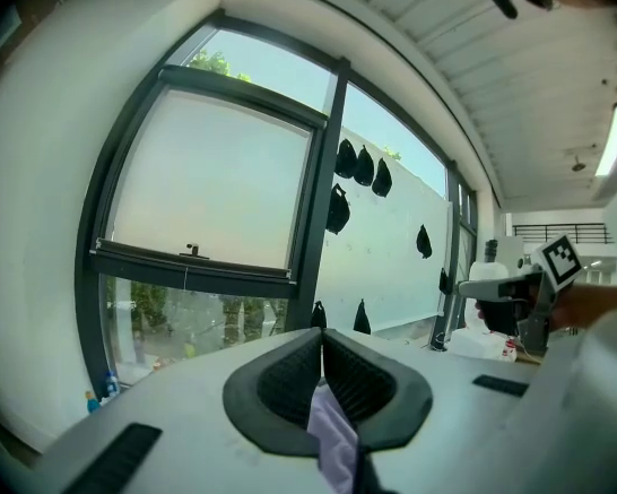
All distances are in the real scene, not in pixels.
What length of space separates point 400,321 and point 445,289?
0.767 meters

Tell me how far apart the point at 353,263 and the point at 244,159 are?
2.506 feet

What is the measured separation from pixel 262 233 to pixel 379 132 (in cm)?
110.0

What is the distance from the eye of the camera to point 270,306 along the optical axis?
727 mm

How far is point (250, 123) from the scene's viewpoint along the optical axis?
0.654 m

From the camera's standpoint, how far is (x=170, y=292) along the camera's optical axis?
22.02 inches

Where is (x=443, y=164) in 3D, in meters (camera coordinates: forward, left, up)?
(1.520, -1.544, 0.964)

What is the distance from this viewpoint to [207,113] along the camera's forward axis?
570 millimetres

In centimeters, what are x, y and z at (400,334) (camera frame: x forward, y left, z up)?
(121.8, -76.8, -73.4)

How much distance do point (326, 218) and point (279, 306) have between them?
1.489ft

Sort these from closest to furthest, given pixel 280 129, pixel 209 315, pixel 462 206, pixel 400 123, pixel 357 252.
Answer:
pixel 209 315 → pixel 280 129 → pixel 357 252 → pixel 400 123 → pixel 462 206

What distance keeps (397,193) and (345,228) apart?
21.95 inches

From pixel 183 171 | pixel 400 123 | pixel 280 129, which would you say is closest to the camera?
pixel 183 171

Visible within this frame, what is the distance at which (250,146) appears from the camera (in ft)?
2.167

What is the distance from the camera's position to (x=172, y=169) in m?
0.530

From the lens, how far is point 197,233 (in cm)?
58.4

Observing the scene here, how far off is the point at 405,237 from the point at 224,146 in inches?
49.30

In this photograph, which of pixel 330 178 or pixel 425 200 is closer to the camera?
pixel 330 178

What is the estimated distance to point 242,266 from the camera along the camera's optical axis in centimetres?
64.2

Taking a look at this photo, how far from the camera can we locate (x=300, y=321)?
2.323 ft

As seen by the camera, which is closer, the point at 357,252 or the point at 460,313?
the point at 357,252

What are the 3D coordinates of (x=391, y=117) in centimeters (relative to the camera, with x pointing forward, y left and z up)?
(112.0, -67.8, 108.9)

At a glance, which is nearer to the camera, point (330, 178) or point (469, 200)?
point (330, 178)
